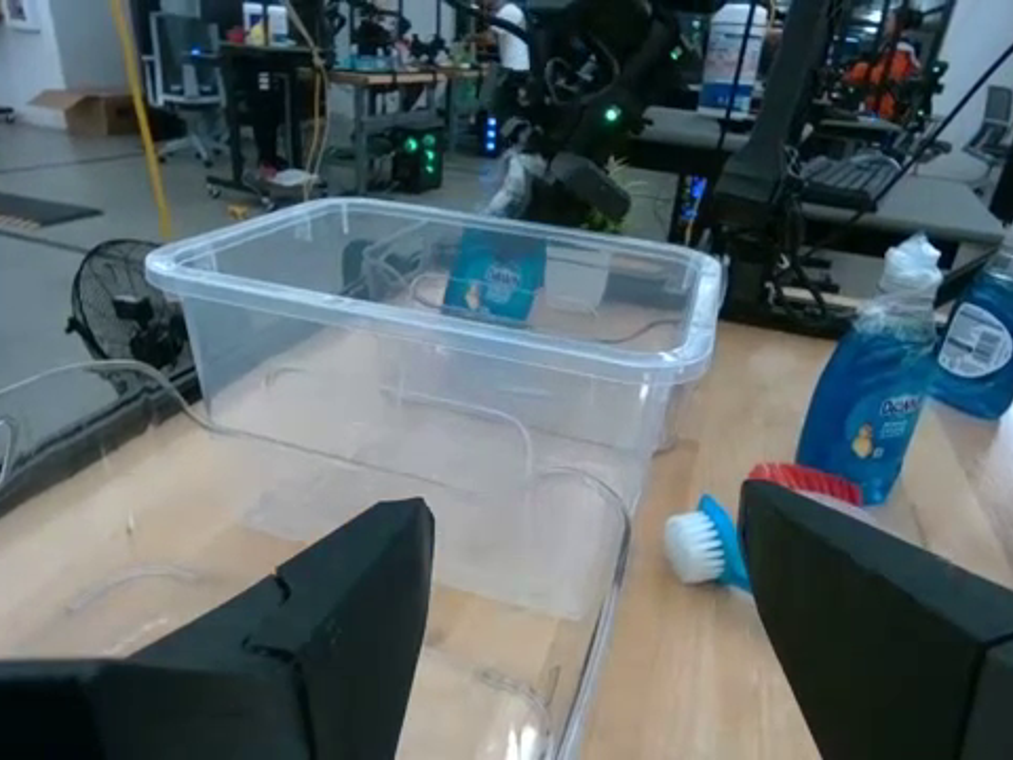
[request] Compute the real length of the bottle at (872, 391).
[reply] close to 15.1 cm
